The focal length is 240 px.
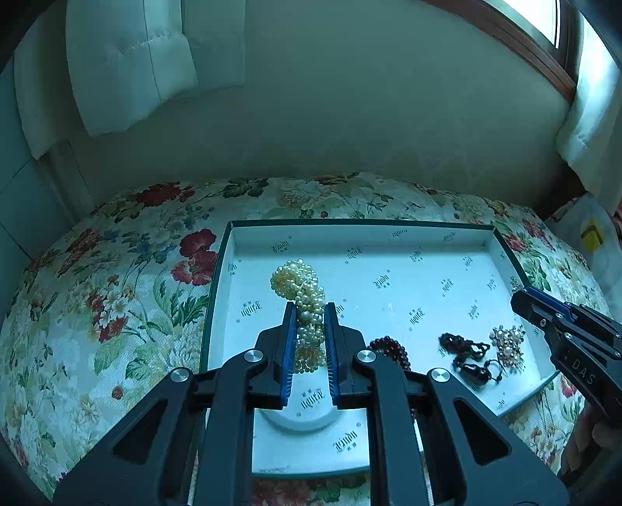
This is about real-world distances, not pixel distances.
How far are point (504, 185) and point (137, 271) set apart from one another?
2.517 feet

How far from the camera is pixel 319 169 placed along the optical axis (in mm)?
412

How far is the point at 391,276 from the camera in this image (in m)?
0.231

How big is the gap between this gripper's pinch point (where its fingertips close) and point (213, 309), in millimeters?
82

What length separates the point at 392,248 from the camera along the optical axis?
256 mm

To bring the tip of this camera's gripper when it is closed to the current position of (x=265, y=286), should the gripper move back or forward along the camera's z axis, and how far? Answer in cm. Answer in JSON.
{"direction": "forward", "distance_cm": 8.4}

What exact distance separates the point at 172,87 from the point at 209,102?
156 mm

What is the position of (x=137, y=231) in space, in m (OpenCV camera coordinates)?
(-0.248, -0.028, 0.276)

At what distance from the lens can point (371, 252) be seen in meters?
0.250

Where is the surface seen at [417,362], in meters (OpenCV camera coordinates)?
(0.090, 0.093, 0.172)

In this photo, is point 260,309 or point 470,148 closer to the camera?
point 260,309

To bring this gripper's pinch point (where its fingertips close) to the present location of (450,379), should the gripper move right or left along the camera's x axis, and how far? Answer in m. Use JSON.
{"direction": "right", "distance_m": 0.045}

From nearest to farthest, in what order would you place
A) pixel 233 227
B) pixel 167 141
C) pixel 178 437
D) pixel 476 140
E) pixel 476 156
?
1. pixel 178 437
2. pixel 233 227
3. pixel 167 141
4. pixel 476 140
5. pixel 476 156

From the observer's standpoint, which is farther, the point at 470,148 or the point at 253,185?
the point at 470,148

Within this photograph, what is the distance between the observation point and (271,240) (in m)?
0.239

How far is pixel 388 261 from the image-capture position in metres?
0.244

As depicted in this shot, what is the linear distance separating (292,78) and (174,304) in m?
0.348

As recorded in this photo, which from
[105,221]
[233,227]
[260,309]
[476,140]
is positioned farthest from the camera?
[476,140]

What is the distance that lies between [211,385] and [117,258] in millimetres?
274

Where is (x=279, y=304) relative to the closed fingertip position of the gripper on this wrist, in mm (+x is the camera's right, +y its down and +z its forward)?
(-27, 11, 74)

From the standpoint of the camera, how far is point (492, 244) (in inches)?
9.98

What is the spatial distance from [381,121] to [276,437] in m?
0.450

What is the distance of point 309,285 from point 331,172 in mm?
325

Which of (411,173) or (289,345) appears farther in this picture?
(411,173)

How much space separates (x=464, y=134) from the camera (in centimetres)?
37.3

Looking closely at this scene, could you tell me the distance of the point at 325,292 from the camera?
215 mm

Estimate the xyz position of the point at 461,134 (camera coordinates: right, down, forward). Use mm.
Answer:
(306, -238, 374)
